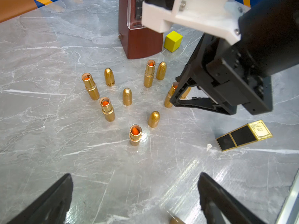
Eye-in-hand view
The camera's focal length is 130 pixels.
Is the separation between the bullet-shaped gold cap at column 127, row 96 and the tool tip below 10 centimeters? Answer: no
